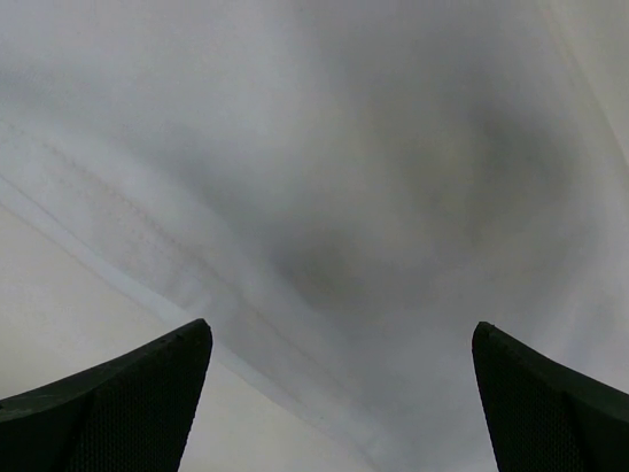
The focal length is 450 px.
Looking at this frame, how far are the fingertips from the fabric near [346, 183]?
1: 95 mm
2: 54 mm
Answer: 2
